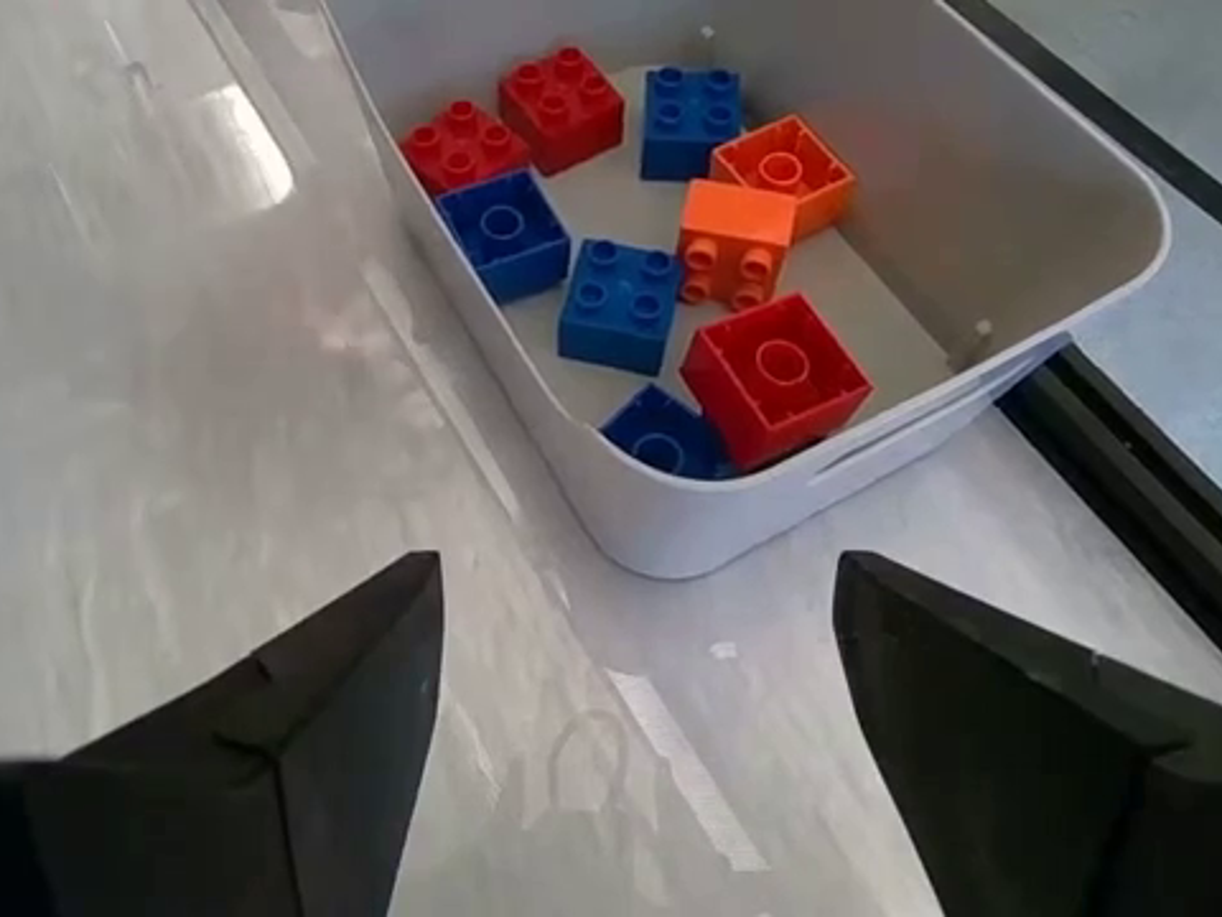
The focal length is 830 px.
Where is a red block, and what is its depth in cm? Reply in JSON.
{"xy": [561, 103], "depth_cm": 27.4}
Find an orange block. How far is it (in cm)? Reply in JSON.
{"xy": [737, 227], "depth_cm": 23.7}
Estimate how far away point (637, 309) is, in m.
0.238
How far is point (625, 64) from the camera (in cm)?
29.6
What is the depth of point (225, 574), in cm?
23.0
